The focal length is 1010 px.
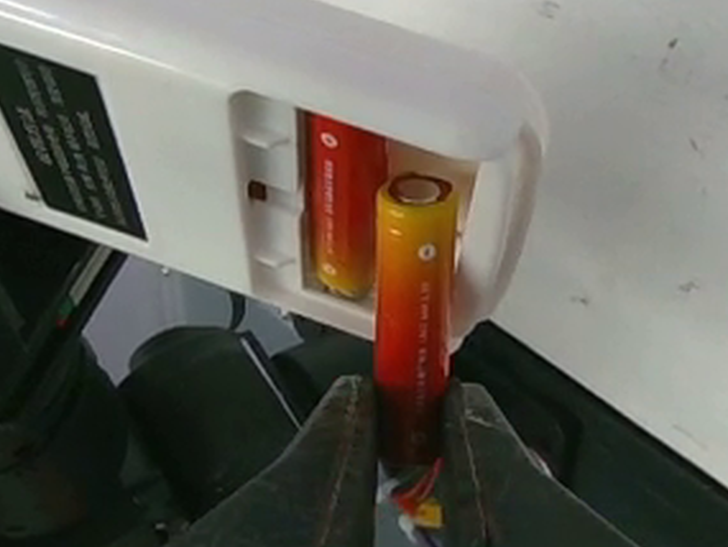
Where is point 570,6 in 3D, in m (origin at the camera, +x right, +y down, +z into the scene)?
(0.069, -0.088, 0.329)

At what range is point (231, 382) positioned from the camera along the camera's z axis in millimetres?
395

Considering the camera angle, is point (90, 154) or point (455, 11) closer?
point (90, 154)

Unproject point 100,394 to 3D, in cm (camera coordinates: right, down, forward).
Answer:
(-8.2, 3.8, 32.0)

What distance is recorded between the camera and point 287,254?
0.142 meters

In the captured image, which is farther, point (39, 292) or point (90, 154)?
point (39, 292)

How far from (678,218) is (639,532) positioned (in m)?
0.133

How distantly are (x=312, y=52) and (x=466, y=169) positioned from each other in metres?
0.024

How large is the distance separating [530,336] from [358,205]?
0.287 metres

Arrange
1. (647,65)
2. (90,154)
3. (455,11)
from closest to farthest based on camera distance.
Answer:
1. (90,154)
2. (647,65)
3. (455,11)

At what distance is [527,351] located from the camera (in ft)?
1.339

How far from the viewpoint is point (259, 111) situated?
0.118 m

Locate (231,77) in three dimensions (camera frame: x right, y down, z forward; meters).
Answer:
(-0.014, -0.021, 0.111)

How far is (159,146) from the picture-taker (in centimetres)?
12.6

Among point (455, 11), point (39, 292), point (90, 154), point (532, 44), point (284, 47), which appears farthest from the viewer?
point (455, 11)

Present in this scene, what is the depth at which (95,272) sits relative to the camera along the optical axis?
8.48 inches

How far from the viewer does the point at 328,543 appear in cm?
8.4

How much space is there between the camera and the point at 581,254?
36.2 centimetres

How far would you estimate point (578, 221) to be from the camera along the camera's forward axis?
0.358m

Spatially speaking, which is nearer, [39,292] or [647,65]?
[39,292]

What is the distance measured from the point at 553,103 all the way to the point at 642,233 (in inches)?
2.22

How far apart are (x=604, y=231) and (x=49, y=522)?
0.672 ft
